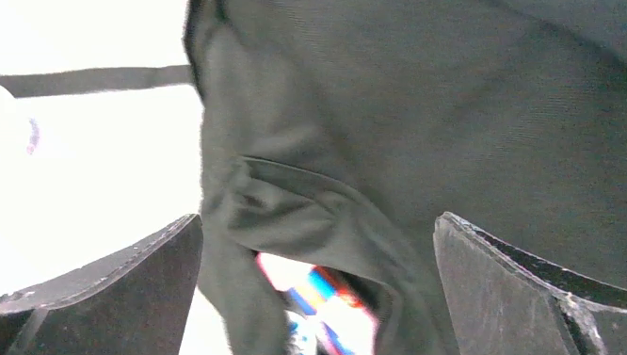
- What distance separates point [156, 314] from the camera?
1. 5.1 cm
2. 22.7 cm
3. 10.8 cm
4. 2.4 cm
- 3. 10.8 cm
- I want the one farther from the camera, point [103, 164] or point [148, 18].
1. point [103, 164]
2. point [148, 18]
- 2. point [148, 18]
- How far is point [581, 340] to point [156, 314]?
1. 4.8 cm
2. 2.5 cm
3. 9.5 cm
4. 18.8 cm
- 3. 9.5 cm
